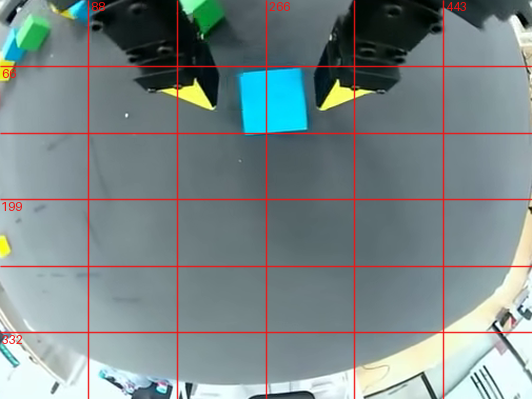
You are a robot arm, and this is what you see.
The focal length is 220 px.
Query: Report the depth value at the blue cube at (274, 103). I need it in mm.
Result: 93 millimetres.
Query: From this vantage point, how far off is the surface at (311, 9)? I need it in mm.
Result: 98 millimetres.
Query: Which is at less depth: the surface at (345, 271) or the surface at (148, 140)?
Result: The surface at (148, 140).
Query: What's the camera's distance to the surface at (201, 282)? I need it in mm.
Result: 161 millimetres.
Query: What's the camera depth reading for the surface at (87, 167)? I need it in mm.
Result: 131 millimetres.
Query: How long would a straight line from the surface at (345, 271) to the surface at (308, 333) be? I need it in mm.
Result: 79 millimetres.
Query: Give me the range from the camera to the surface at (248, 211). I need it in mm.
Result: 141 millimetres.
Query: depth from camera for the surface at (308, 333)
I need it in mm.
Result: 182 millimetres.
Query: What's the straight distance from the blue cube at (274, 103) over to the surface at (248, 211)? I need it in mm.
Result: 71 millimetres.
